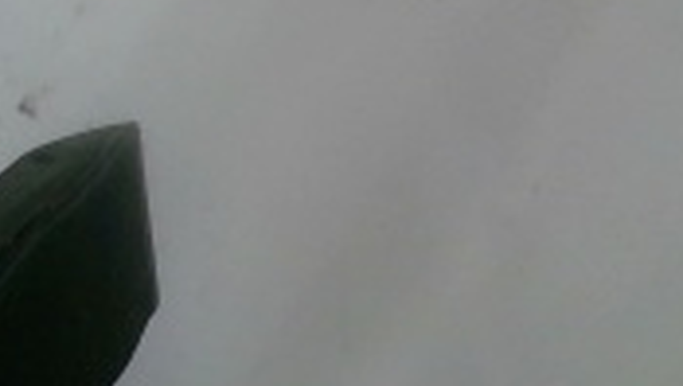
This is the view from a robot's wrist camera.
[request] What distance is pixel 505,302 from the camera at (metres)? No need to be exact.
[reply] 0.30 metres
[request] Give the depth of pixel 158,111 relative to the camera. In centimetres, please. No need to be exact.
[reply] 31 centimetres
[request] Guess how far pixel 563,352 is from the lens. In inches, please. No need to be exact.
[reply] 12 inches
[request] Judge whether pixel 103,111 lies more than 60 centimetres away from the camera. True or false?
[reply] false
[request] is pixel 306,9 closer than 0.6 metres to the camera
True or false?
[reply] true
